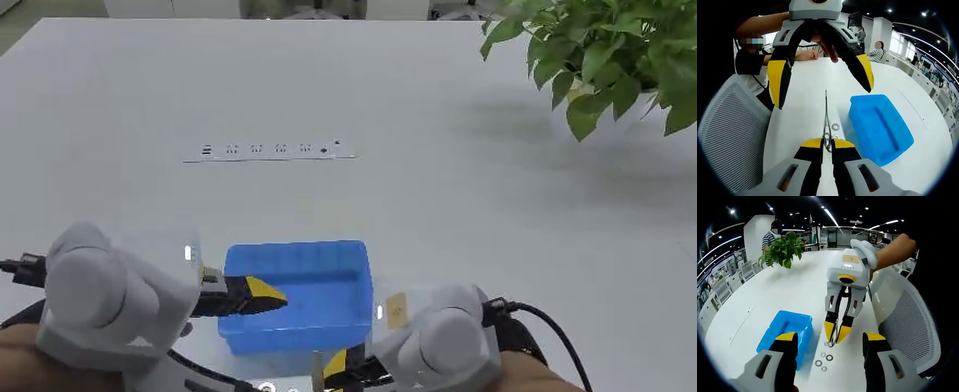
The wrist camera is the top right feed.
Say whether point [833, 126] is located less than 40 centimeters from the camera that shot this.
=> Yes.
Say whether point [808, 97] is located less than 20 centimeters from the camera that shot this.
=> No.
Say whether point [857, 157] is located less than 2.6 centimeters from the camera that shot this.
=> No.
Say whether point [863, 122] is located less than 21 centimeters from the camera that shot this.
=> Yes.
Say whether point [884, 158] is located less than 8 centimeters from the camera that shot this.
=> No.
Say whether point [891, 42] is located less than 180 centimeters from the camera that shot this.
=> No.
